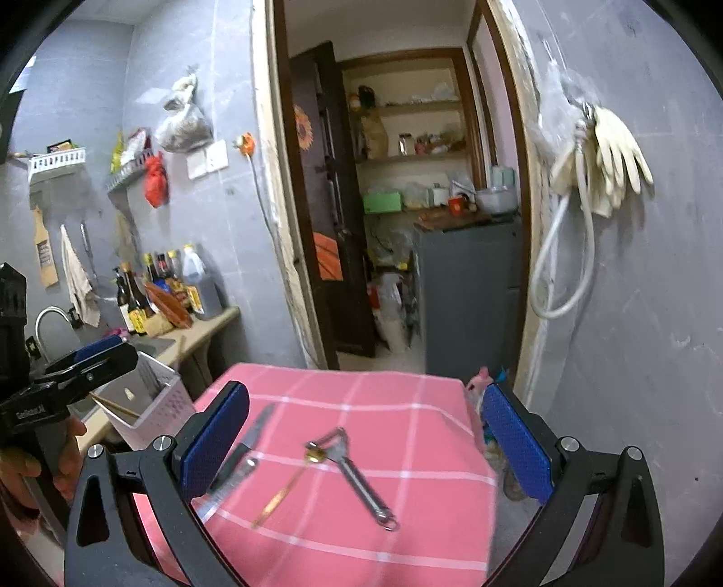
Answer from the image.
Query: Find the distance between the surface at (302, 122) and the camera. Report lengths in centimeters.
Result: around 127.6 cm
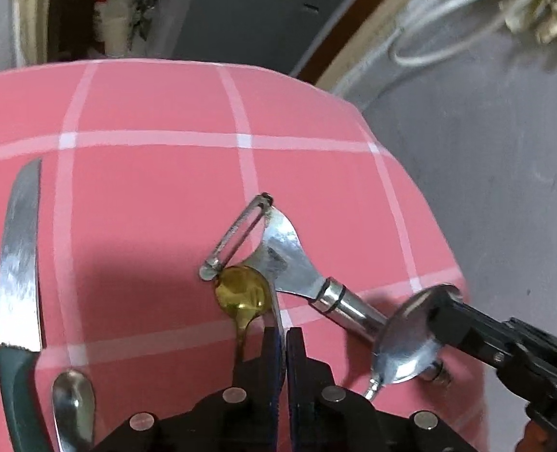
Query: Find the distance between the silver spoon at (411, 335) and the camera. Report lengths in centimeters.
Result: around 12.0 cm
